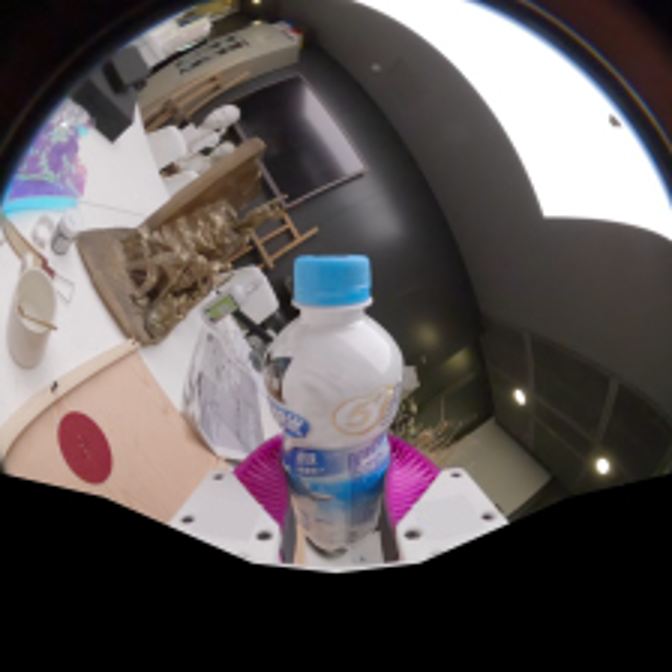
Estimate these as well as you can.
1. Please compare the spot at pixel (529,499) and the spot at pixel (184,244) and say which is nearer to the camera.
the spot at pixel (184,244)
2. Please compare the spot at pixel (307,229) and the spot at pixel (448,352) and say which is nearer to the camera.
the spot at pixel (307,229)
3. Please compare the spot at pixel (523,244) and the spot at pixel (457,304) and say which is nearer to the camera.
the spot at pixel (523,244)
4. Using depth, how far is the spot at pixel (457,304) from the spot at pixel (529,499)? A rough figure will do.
10ft
5. depth of the spot at pixel (235,337)
A rough figure will do.
3ft
6. Could you work out the distance between the spot at pixel (307,229) and the spot at pixel (448,352)? A rough figure will do.
7ft
